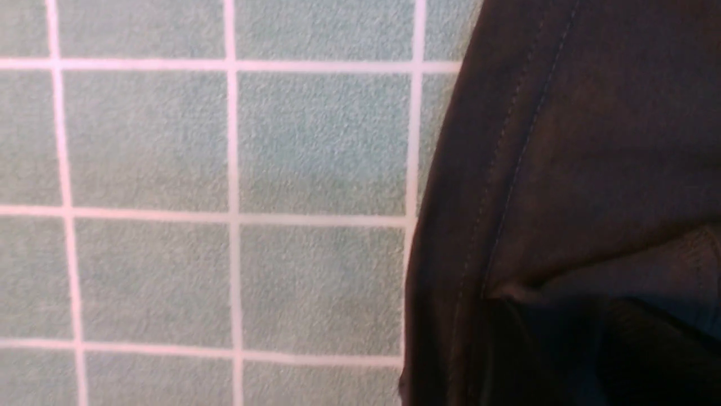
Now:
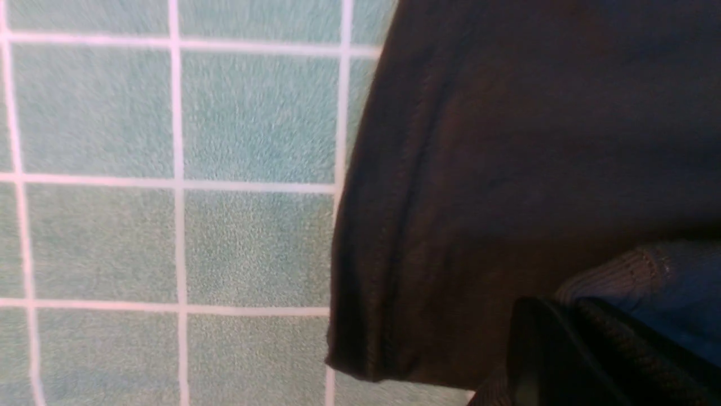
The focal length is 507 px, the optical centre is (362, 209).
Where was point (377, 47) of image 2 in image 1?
[455, 60]
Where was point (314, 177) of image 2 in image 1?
[382, 208]
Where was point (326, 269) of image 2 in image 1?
[396, 313]
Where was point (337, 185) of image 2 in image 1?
[409, 217]
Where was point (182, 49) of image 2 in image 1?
[239, 72]
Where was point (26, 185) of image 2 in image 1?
[74, 219]
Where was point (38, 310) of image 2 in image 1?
[86, 353]
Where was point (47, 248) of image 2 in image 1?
[96, 287]
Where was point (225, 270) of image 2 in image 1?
[283, 313]
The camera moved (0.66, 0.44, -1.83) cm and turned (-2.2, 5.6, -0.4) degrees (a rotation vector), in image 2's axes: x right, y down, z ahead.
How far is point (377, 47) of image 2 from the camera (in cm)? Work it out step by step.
Match in image 1: (455, 60)
Lens distortion: small
With the camera's turn undone = (455, 60) rotated by (2.2, -5.6, 0.4) degrees = (406, 41)
Disparity in x = 406 − 377 = 29 px
Pixels from centre = 406 − 362 = 44 px
Depth = (focal length × move right − pixels from centre × move ahead) / disparity = (507 × 0.66 − 44 × (-1.83)) / 29 = (334.62 − (-80.52)) / 29 = 415.14 / 29 = 14.3 cm
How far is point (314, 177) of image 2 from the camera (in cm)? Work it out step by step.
Match in image 1: (382, 208)
Lens distortion: small
With the camera's turn undone = (382, 208) rotated by (2.2, -5.6, 0.4) degrees = (332, 188)
Disparity in x = 332 − 314 = 18 px
Pixels from centre = 332 − 362 = -30 px
Depth = (focal length × move right − pixels from centre × move ahead) / disparity = (507 × 0.66 − (-30) × (-1.83)) / 18 = (334.62 − 54.9) / 18 = 279.72 / 18 = 15.5 cm
